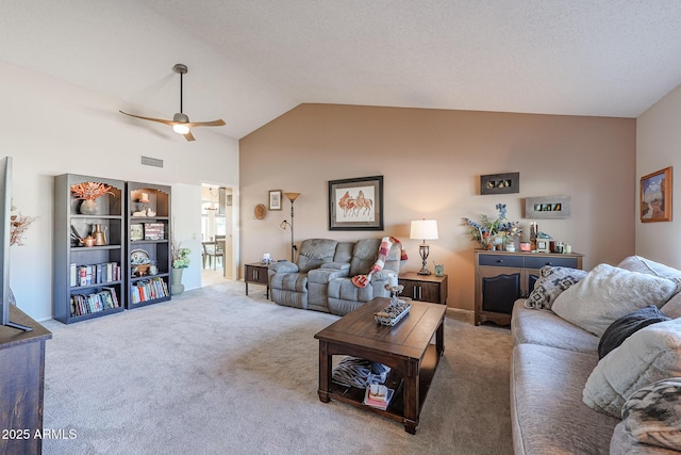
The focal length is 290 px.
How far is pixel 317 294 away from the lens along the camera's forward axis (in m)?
3.99

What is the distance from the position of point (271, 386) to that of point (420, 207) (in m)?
3.05

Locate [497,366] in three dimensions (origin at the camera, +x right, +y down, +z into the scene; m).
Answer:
(1.30, 1.15, 2.41)

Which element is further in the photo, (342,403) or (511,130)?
(511,130)

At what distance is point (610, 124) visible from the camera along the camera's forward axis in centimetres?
322

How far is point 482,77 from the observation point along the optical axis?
285cm

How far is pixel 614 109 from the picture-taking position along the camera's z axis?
118 inches

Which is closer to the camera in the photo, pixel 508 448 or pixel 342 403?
pixel 508 448

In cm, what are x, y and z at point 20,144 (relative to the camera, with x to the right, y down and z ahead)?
(-382, -99, 348)

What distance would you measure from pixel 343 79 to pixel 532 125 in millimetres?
2391

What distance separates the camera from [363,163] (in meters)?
4.69

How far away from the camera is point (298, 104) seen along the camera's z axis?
5.31 m

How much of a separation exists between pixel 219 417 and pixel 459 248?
11.0 feet

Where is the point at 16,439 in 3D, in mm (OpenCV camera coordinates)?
(-1192, 779, 1070)

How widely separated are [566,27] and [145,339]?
447 cm

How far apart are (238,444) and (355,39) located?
3175mm

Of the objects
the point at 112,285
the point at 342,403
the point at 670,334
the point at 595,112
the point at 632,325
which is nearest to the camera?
the point at 670,334

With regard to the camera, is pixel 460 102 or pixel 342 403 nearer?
pixel 342 403

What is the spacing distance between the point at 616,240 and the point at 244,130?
602cm

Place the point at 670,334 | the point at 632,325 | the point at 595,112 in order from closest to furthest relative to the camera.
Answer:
1. the point at 670,334
2. the point at 632,325
3. the point at 595,112

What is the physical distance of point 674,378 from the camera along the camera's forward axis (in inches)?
33.5

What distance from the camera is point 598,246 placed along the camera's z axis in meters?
3.33

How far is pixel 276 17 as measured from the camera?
2.65 metres
